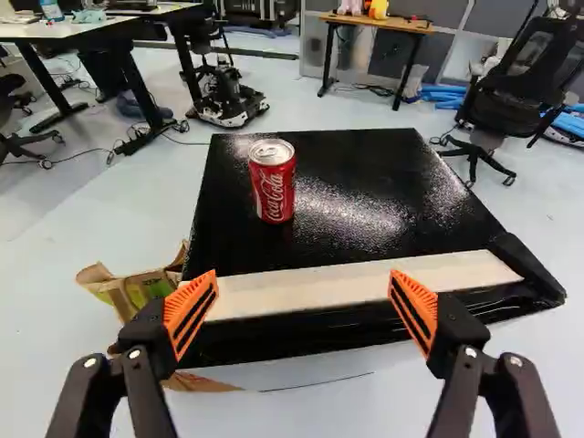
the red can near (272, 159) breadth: 54mm.
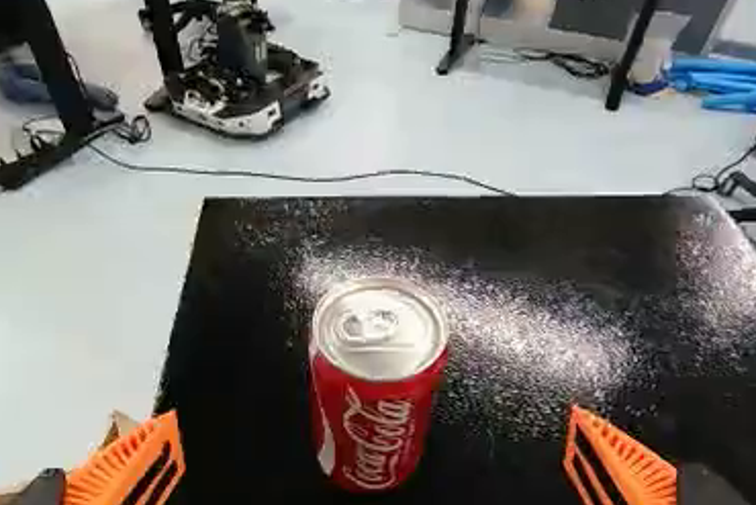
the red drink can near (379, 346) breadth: 53mm.
